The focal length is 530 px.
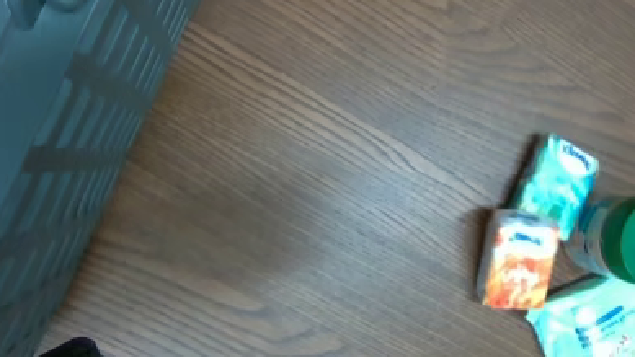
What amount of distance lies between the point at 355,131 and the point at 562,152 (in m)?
0.17

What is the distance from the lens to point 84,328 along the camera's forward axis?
404mm

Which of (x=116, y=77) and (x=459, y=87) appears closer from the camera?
(x=116, y=77)

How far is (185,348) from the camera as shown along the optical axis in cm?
40.9

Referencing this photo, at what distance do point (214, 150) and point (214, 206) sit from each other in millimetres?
42

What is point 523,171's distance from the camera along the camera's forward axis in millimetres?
428

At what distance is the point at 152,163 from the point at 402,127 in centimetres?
19.0

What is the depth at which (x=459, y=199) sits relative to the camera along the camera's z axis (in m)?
0.42

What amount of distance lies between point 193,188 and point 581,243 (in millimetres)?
309

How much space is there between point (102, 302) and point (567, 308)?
36.3cm

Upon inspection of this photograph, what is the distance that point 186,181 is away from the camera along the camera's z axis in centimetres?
40.9

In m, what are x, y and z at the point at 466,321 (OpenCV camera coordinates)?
(0.123, 0.119, 0.425)

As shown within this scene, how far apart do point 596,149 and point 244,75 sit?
0.989 ft

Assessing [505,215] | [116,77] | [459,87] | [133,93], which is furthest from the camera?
[459,87]

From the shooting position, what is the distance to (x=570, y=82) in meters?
0.43

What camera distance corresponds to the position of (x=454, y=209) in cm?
42.4

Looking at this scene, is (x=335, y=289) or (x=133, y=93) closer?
(x=133, y=93)

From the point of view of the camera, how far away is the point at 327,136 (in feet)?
1.37

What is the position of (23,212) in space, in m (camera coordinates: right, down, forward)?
(-0.107, 0.013, 0.211)

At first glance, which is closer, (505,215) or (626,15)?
(505,215)

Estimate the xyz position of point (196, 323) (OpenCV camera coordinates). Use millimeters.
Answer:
(-88, 109, 410)

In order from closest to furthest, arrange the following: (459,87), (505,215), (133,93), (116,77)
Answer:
(116,77) → (133,93) → (505,215) → (459,87)

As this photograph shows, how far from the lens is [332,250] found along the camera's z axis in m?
0.42
